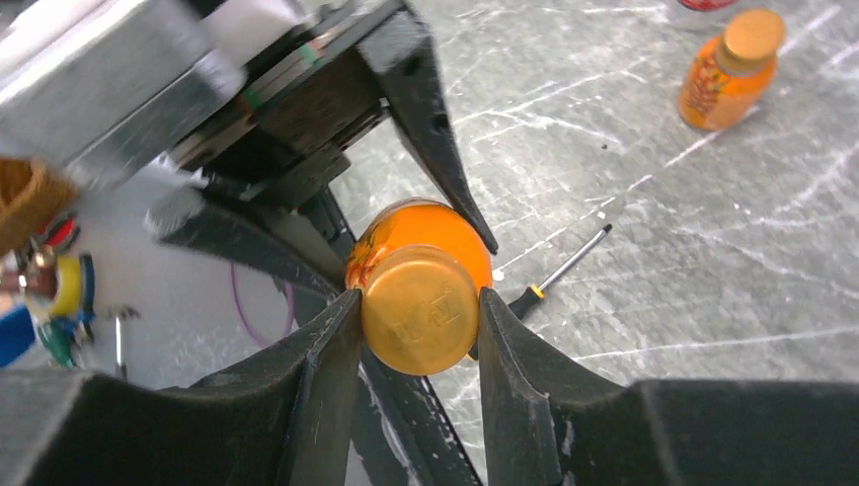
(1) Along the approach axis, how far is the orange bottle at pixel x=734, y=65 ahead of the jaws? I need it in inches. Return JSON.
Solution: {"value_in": 9.4}
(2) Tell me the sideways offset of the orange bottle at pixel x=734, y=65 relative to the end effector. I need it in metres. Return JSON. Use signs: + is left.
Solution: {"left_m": -0.234}
